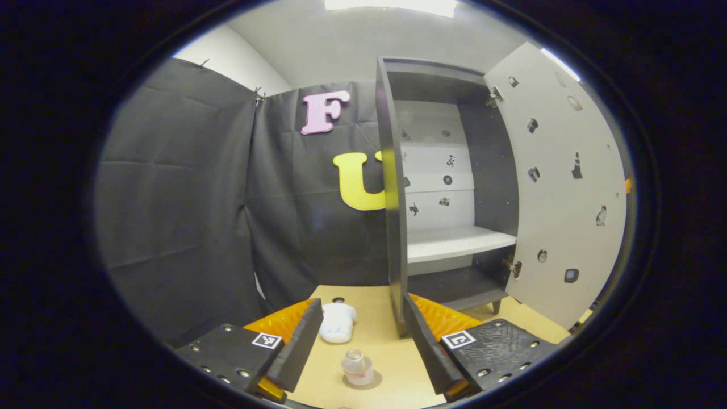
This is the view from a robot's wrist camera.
In this image, the depth of the spot at pixel (326, 260) is roughly 35.7 inches.
The depth of the spot at pixel (215, 139) is 25.5 inches.
Comparing the spot at pixel (366, 267) with the spot at pixel (485, 121), the object at greater depth is the spot at pixel (366, 267).
From the look of it, the spot at pixel (334, 240) is 35.2 inches from the camera.
The spot at pixel (318, 175) and the spot at pixel (326, 260) are 20.0 inches apart.
From the look of it, the spot at pixel (318, 175) is 35.6 inches from the camera.
The spot at pixel (366, 267) and the spot at pixel (215, 139) are 44.1 inches apart.
